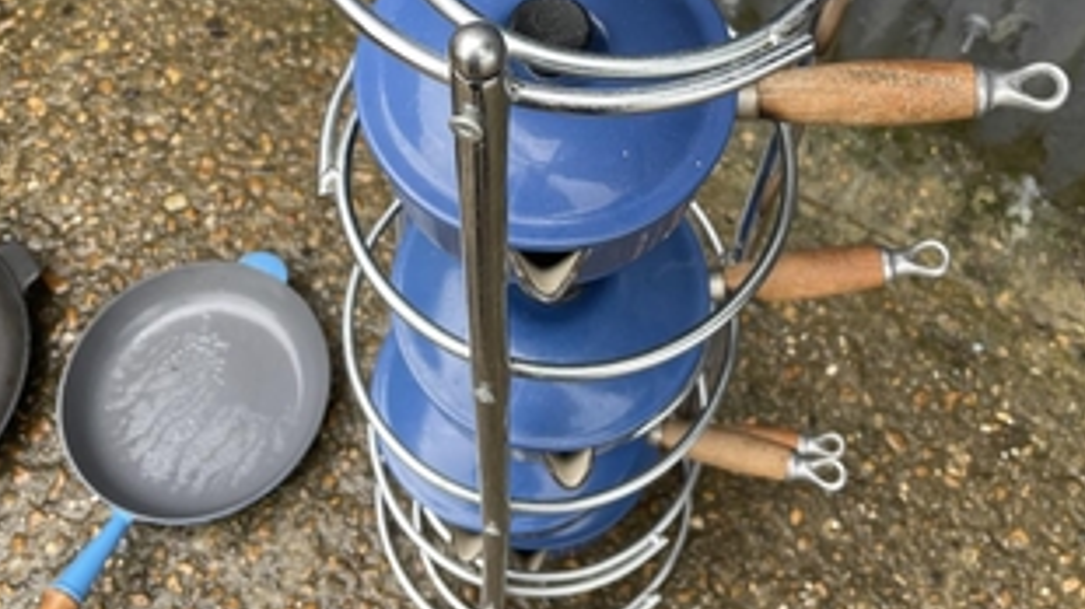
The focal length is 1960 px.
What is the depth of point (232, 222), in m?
1.443
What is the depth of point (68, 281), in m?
1.405
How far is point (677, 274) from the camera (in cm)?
105.3
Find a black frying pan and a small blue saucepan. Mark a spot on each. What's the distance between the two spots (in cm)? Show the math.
Black frying pan: at (169, 432), depth ≈ 133.2 cm
Small blue saucepan: at (565, 341), depth ≈ 99.9 cm
Difference in the image plane ≈ 29.6 cm
Depth difference = 133.2 − 99.9 = 33.3 cm
Total distance = √(difference in the image plane² + depth difference²) = √(29.6² + 33.3²) = 44.6 cm
